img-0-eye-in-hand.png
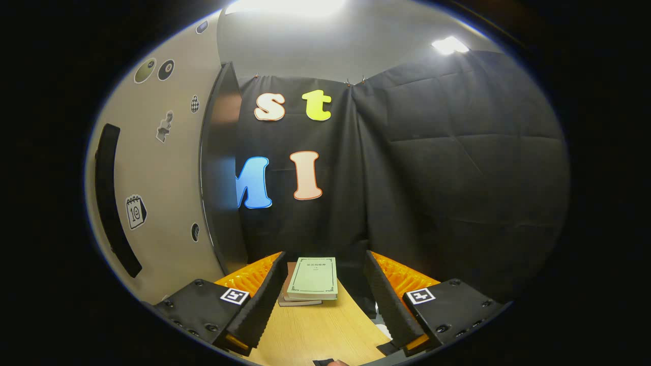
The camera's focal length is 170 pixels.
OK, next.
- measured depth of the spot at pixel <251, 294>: 7.0 centimetres
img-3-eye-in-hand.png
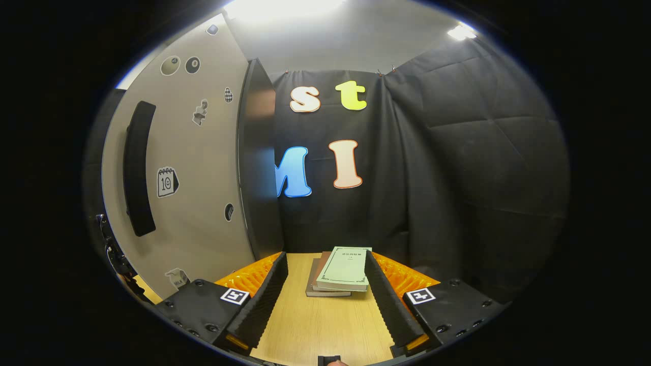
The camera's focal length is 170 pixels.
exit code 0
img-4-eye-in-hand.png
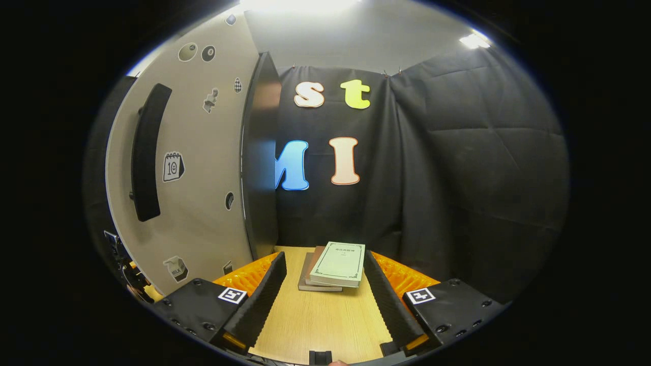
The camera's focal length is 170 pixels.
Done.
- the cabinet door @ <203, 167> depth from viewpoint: 22.4 centimetres
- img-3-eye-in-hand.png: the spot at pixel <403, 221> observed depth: 82.7 centimetres
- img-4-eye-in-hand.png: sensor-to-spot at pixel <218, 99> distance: 22.1 centimetres
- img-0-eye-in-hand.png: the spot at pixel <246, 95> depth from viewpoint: 79.7 centimetres
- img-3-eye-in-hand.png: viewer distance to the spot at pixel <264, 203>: 53.1 centimetres
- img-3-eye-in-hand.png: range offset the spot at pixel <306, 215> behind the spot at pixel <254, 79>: 51.4 centimetres
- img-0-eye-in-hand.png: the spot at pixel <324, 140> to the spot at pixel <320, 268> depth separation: 33.6 centimetres
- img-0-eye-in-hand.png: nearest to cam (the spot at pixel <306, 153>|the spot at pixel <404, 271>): the spot at pixel <404, 271>
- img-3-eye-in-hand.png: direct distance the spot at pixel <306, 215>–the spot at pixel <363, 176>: 41.0 centimetres
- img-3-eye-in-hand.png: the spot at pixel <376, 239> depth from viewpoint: 90.9 centimetres
